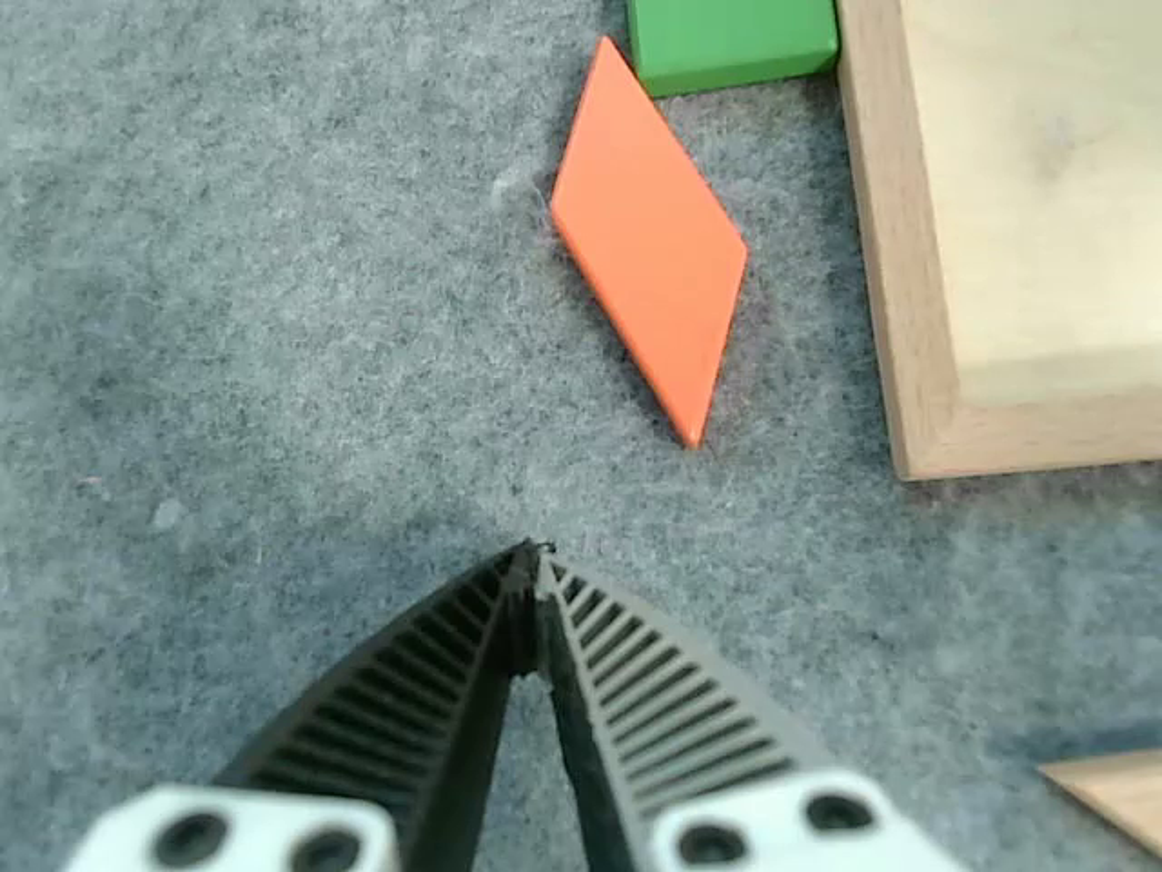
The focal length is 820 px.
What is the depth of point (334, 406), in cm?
15.0
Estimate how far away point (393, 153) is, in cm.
15.7
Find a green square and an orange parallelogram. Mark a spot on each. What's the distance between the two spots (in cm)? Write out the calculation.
Green square: pixel (732, 37), depth ≈ 14.2 cm
Orange parallelogram: pixel (650, 235), depth ≈ 13.6 cm
Difference across the image ≈ 3.8 cm
Depth difference = 14.2 − 13.6 = 0.6 cm
Straight-line distance = √(difference across the image² + depth difference²) = √(3.8² + 0.6²) = 3.8 cm
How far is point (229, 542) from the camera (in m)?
0.149
